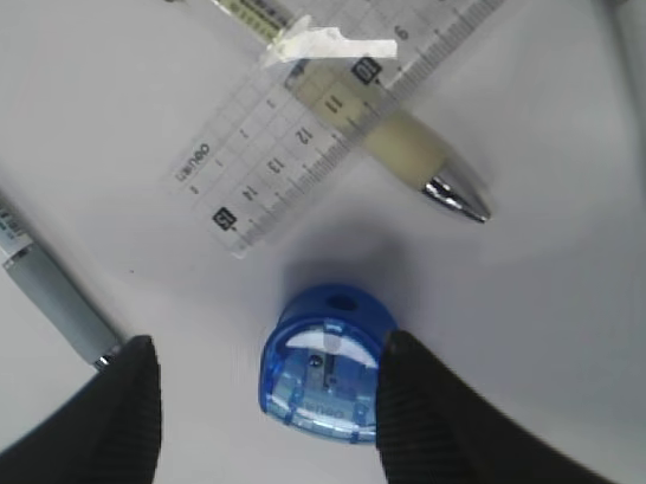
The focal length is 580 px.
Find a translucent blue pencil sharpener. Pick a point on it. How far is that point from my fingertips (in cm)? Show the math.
Where the fingertips would meet: at (263, 350), depth ≈ 12.1 cm
Translucent blue pencil sharpener: at (321, 356), depth ≈ 14.7 cm
Forward = object depth − fingertip depth = 14.7 − 12.1 = 2.6 cm
Right of the fingertips ≈ 1.4 cm
Down from the fingertips ≈ 0.7 cm
Distance = √(forward² + right² + down²) = √(2.6² + 1.4² + 0.7²) = 3.0 cm
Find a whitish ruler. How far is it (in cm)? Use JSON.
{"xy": [263, 153], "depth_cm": 13.8}
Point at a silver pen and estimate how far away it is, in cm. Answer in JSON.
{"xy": [32, 269], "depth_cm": 17.5}
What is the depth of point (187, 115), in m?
0.152
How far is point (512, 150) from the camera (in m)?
0.132
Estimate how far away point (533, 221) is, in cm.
13.6
